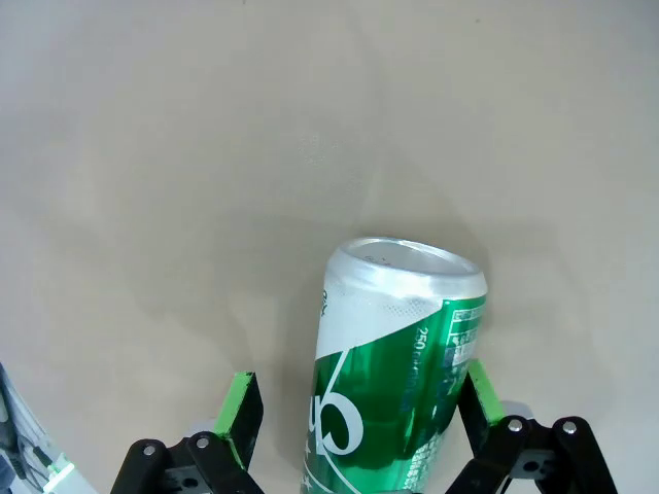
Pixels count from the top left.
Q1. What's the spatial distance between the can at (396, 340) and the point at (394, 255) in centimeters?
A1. 3.0 centimeters.

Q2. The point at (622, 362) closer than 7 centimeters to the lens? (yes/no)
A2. No.

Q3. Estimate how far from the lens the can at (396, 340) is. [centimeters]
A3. 10.5 centimeters.

